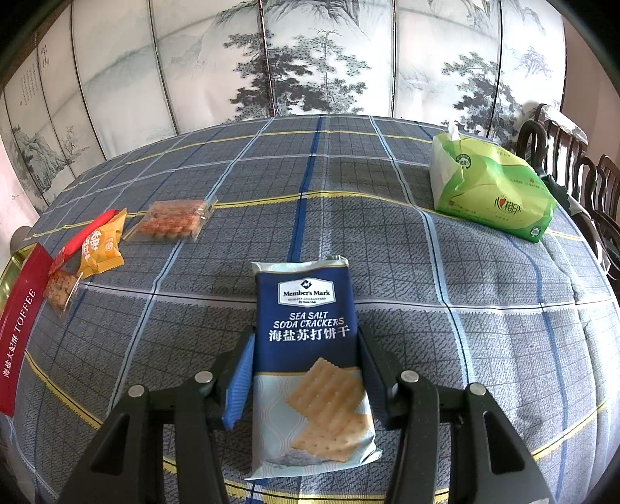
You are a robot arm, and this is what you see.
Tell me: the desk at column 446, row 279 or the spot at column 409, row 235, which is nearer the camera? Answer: desk at column 446, row 279
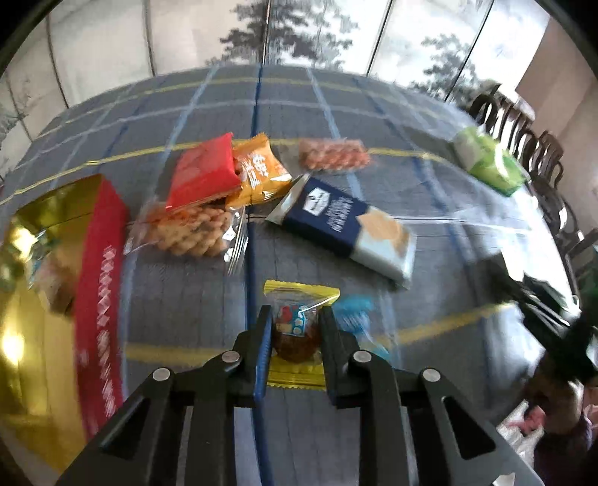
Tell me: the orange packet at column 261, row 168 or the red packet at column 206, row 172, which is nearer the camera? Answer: red packet
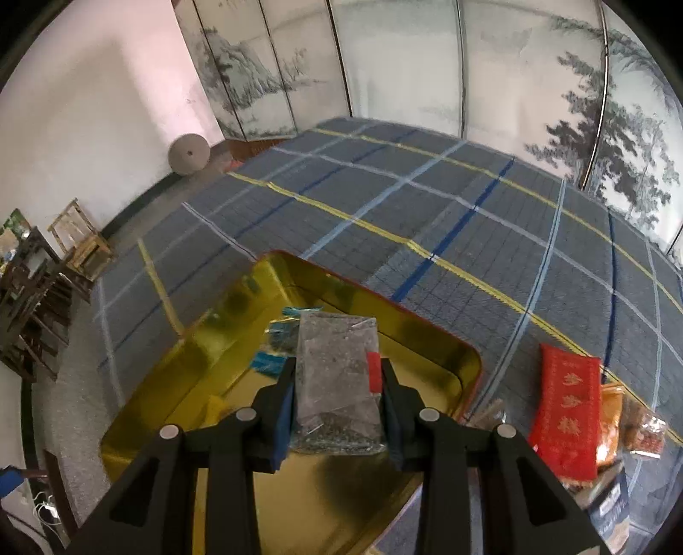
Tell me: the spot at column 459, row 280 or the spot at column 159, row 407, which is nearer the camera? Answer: spot at column 159, row 407
